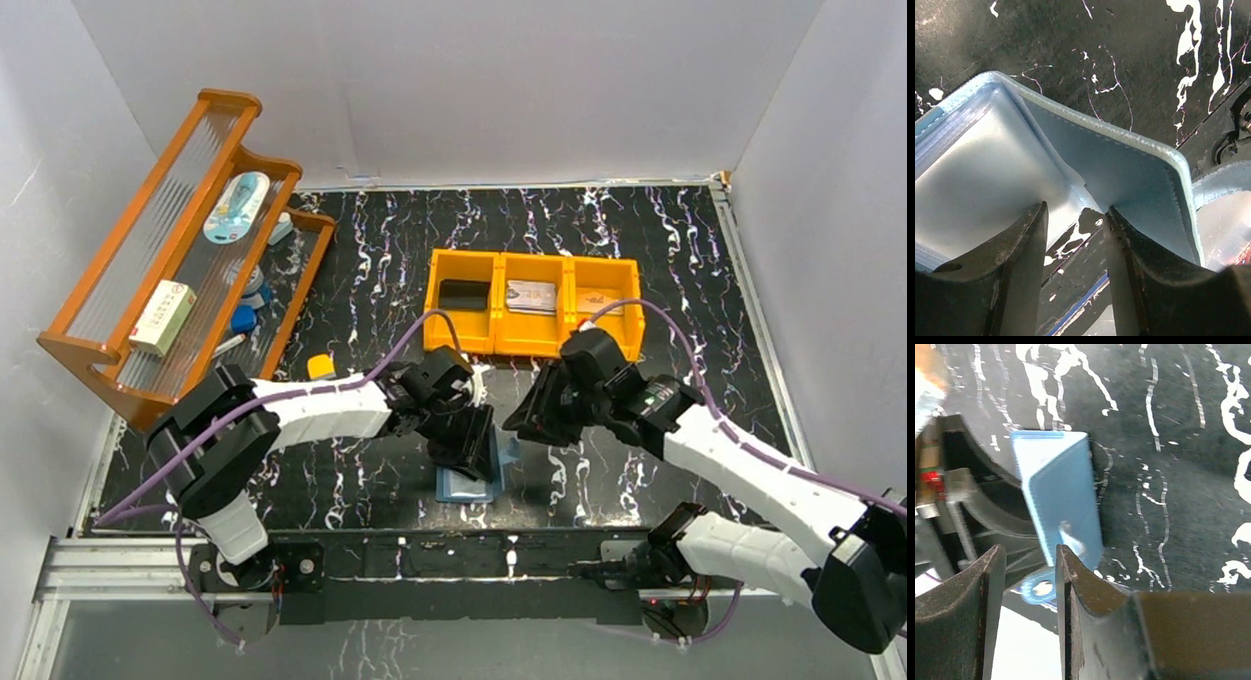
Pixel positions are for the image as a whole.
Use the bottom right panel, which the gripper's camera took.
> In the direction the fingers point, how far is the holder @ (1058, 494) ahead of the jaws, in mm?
52 mm
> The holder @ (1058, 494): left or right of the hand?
Right
